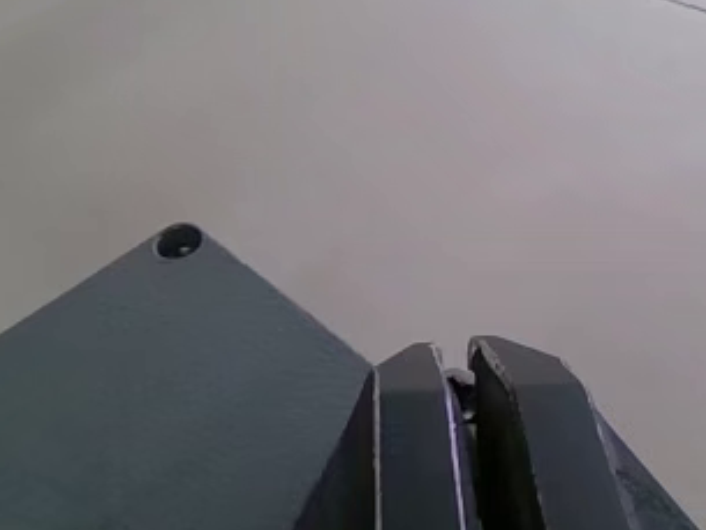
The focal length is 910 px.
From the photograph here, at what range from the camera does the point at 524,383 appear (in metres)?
0.082

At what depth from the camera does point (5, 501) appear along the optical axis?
0.115 meters

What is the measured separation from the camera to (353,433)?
0.278ft

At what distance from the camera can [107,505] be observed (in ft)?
0.368

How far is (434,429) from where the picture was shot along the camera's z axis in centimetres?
7.7

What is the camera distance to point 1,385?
0.129 m

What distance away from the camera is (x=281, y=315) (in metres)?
0.131

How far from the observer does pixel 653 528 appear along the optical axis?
6.6cm

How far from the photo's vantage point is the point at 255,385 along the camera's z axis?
12.3 cm

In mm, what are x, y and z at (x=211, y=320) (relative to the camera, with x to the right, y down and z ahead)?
(-21, 8, 132)
